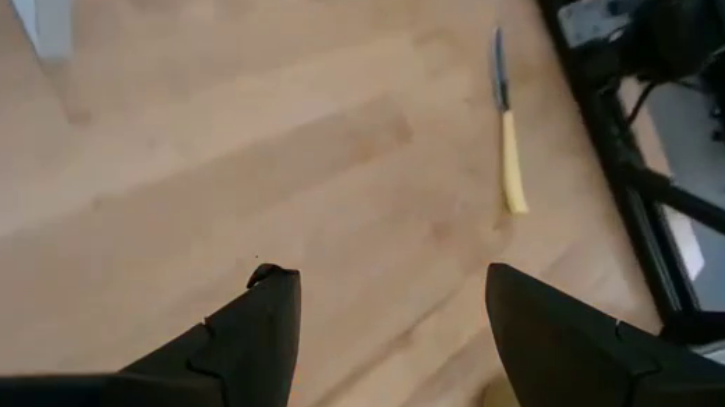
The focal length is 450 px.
- Which one is farther, camera-wise: the point at column 473, row 237 or the point at column 321, row 9?
A. the point at column 473, row 237
B. the point at column 321, row 9
- A
- Which one is farther, camera-wise: the point at column 365, row 14 or the point at column 247, row 39?
A. the point at column 365, row 14
B. the point at column 247, row 39
- A
- Which one is farther, camera-wise: the point at column 9, row 98 or the point at column 470, row 141?
A. the point at column 9, row 98
B. the point at column 470, row 141
- B
- The point at column 523, row 60 — depth?
A. 20.7 inches
B. 33.6 inches
- A
- Give an estimate of the distance between the point at column 247, row 39 and the point at column 9, row 98.
A. 11.8 inches
B. 1.7 inches
C. 3.2 inches
D. 6.2 inches
- D
